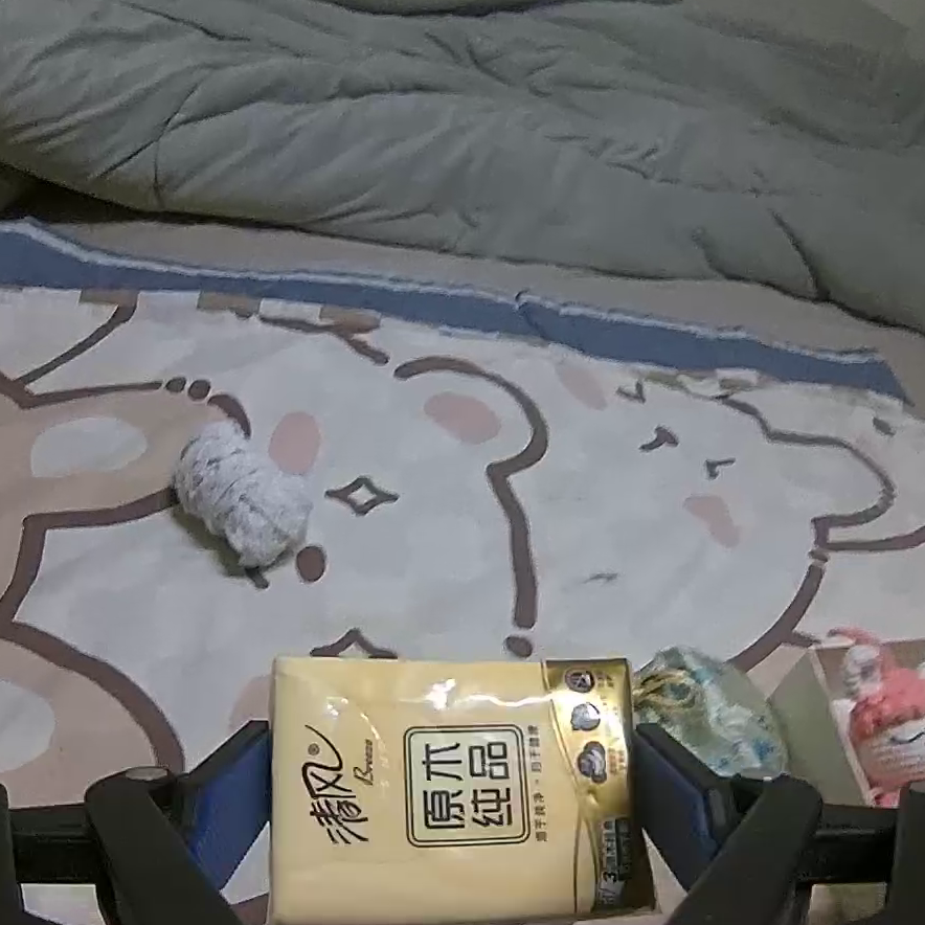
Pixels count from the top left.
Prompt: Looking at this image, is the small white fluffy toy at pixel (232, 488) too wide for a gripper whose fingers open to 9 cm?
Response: no

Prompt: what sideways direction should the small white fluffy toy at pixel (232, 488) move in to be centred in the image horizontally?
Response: right

